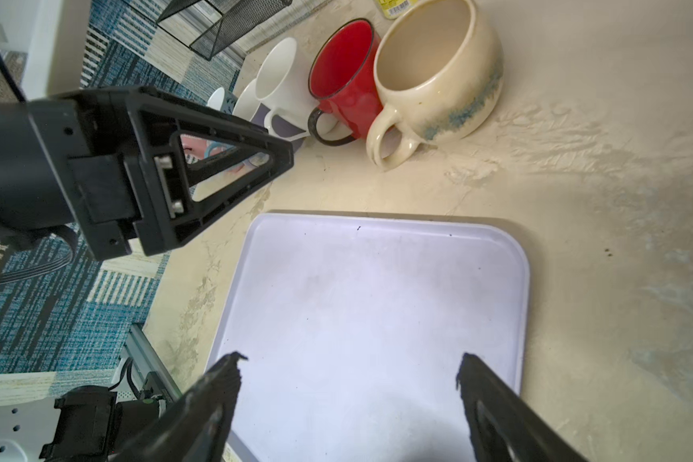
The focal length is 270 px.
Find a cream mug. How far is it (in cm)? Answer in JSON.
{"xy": [450, 105], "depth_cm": 20.3}
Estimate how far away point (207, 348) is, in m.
0.426
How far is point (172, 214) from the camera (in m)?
0.128
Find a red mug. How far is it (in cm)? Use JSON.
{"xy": [347, 44], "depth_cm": 30.5}
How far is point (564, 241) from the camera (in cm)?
18.8
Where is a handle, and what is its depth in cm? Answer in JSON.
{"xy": [389, 117], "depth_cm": 22.2}
